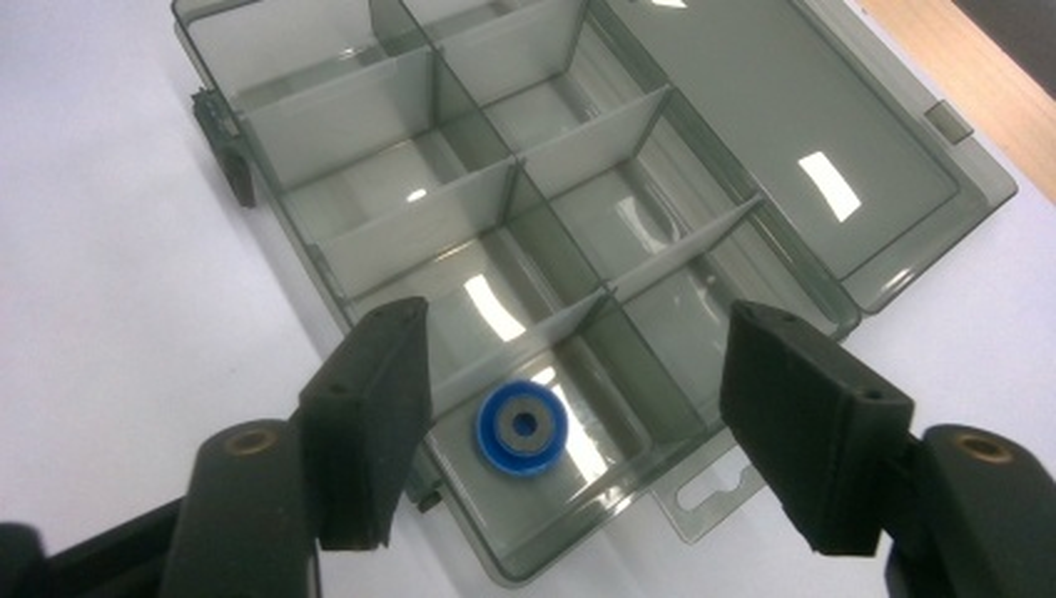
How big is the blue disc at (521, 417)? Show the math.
Physical size ≈ 2.8 cm
Edges: (521, 382), (521, 474)
Apparent size = 474 − 382 = 92 px
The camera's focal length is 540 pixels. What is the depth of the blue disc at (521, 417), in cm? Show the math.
Depth = focal length × physical size ÷ apparent size = 540 × 2.8 ÷ 92 = 16.4 cm
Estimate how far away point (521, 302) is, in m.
0.189
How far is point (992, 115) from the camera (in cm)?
28.8
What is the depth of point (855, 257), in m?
0.217
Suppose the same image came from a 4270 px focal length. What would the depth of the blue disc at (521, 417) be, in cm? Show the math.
Depth = focal length × physical size ÷ apparent size = 4270 × 2.8 ÷ 92 = 130.0 cm
